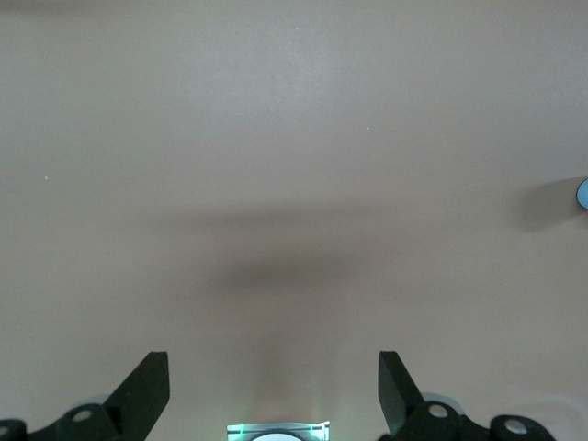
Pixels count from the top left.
What's the camera's distance to pixel (209, 367), in centimeters? Number only.
64.5
What is the direct line distance between pixel (226, 396) and pixel (299, 83), in centimeters? Number only.
56.5
I'm trying to figure out if pixel (473, 320) or pixel (299, 83) is closer to the camera. Which?
pixel (299, 83)
